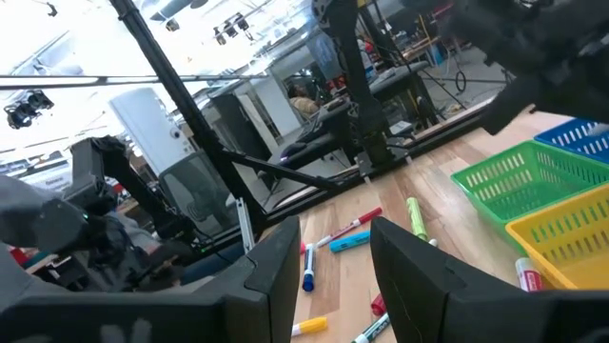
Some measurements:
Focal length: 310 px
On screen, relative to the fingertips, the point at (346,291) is lower.
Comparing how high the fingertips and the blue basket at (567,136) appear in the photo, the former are lower.
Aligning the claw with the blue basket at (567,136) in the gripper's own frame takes 326 millimeters right and 38 millimeters down.
